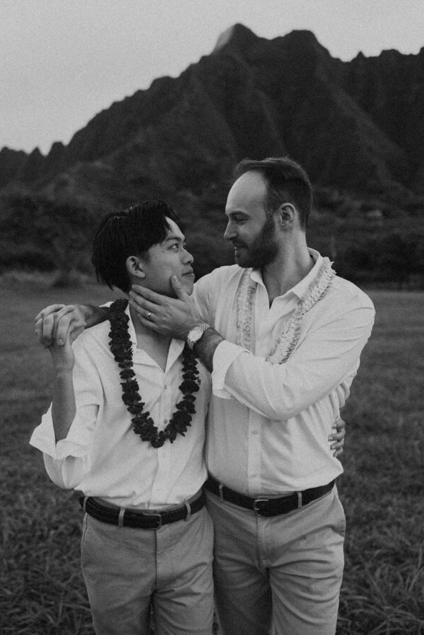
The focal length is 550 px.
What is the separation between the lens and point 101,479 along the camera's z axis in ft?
7.97

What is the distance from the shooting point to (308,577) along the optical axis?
2.51 m

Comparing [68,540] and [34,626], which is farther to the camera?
[68,540]

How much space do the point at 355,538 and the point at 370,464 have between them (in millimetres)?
1638

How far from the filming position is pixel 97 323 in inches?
102

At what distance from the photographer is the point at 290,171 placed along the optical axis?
270 centimetres

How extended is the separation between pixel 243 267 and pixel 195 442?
90 centimetres

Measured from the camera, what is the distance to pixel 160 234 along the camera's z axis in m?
2.51

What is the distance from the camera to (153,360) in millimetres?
2511

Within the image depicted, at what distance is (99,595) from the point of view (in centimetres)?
242

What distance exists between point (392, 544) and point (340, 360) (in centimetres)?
268

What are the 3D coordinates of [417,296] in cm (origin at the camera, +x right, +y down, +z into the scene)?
(1142, -115, 3037)

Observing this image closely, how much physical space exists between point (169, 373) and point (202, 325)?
31 centimetres

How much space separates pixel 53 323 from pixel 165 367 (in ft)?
2.07

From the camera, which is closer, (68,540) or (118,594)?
(118,594)

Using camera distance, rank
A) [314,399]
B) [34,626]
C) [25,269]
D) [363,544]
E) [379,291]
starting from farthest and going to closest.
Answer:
[25,269], [379,291], [363,544], [34,626], [314,399]

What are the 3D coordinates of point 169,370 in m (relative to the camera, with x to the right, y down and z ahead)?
(-0.20, 0.24, 2.56)

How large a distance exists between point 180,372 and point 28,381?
8165 mm

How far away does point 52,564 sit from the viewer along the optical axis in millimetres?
4236

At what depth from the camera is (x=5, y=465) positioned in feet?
20.3

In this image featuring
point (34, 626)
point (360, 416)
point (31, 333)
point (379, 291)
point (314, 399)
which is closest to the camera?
point (314, 399)

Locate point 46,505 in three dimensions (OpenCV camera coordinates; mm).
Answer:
(-1529, 1742, 5202)
